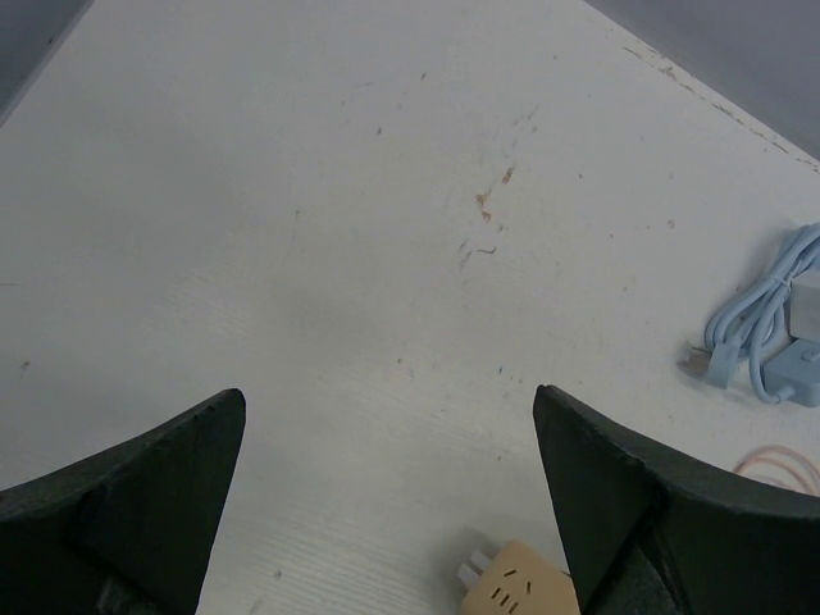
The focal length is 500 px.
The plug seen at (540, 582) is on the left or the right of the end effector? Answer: right
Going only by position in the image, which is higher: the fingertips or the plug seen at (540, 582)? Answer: the fingertips
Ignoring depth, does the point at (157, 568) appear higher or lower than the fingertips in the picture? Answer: lower
